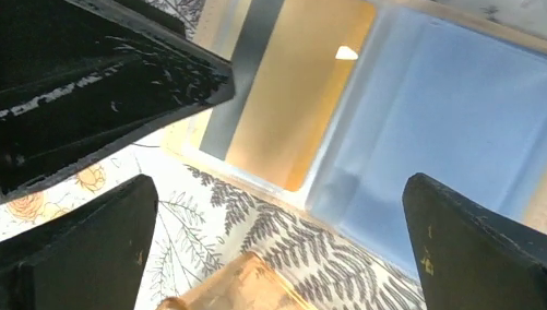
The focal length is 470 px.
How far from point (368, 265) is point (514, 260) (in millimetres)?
130

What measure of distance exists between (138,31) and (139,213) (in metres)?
0.053

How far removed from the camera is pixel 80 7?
127 millimetres

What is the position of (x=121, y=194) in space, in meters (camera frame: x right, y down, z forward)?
(-0.039, 0.010, 0.123)

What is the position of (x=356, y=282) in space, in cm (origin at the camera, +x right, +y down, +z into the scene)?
(3.7, 5.6, 21.1)

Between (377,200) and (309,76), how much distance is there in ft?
0.191

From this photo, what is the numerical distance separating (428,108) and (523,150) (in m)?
0.038

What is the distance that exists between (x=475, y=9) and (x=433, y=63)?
0.025 m

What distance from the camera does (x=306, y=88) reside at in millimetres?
195

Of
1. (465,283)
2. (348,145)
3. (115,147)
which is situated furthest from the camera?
(348,145)

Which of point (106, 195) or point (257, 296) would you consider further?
point (257, 296)

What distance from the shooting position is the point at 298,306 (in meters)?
0.223

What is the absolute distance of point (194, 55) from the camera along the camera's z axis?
0.149 m

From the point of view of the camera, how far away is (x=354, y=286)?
8.33 inches

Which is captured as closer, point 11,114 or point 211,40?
point 11,114

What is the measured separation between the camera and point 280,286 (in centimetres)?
22.5

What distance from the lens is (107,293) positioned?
11.2 cm

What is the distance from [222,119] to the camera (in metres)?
0.207

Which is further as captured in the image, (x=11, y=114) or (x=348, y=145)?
(x=348, y=145)

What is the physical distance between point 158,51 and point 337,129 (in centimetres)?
8.4

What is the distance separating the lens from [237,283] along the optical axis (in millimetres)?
222

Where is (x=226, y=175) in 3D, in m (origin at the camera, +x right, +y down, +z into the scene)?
(-0.021, 0.009, 0.214)

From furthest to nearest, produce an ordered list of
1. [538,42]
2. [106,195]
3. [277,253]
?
[277,253]
[538,42]
[106,195]
